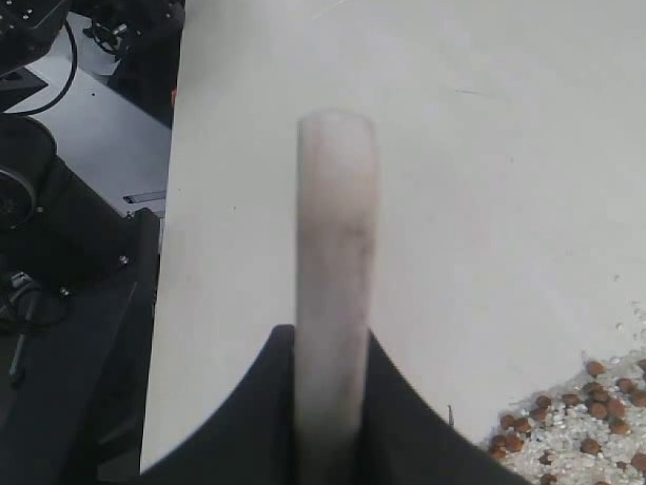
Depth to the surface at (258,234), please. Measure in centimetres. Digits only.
48.6
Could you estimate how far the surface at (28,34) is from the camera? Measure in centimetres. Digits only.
32.9
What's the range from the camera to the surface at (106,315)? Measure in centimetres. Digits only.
47.2
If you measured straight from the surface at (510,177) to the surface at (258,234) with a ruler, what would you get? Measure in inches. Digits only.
8.9
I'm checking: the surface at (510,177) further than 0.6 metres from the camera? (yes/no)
no
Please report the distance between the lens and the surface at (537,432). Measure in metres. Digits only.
0.272
